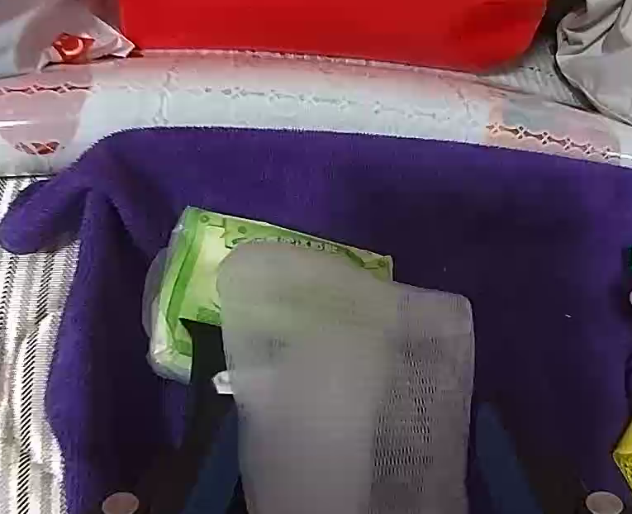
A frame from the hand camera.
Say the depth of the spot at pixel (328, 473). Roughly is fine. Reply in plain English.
Approximately 13 centimetres.

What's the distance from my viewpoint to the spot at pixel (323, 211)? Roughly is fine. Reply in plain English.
Roughly 19 centimetres.

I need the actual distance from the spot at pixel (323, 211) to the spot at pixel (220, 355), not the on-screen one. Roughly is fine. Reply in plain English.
The distance is about 7 centimetres.

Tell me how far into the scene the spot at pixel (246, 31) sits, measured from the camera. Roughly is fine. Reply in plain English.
Approximately 24 centimetres.

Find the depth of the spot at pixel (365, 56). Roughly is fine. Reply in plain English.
Somewhere near 25 centimetres.

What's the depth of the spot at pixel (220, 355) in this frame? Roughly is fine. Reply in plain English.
The camera is 14 centimetres from the spot at pixel (220, 355).

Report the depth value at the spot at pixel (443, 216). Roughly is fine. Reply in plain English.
It's about 20 centimetres away.

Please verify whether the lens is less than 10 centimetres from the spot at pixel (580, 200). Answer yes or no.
No.

